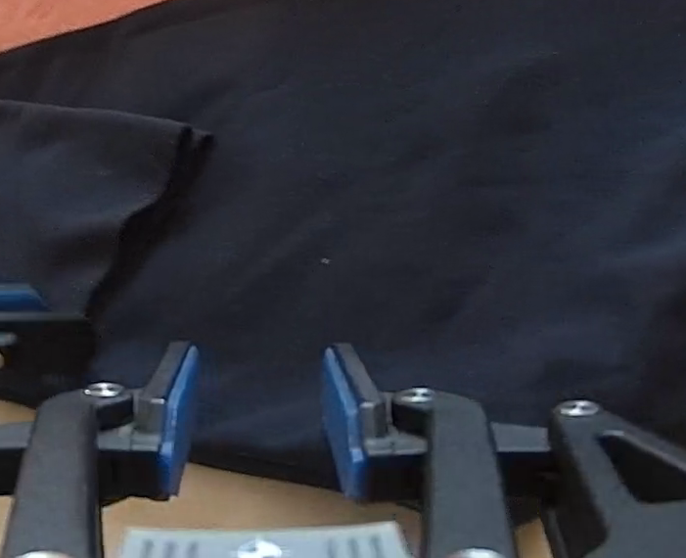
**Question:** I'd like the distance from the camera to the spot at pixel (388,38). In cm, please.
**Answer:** It's 27.4 centimetres away.

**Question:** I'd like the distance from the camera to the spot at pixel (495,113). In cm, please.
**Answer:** It's 23.4 centimetres away.

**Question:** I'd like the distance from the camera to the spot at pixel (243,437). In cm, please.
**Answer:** It's 17.3 centimetres away.

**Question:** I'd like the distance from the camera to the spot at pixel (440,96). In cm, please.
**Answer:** It's 24.6 centimetres away.

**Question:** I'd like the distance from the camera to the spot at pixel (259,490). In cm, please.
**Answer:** It's 17.3 centimetres away.

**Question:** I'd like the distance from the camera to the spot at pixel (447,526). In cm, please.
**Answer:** It's 6.8 centimetres away.

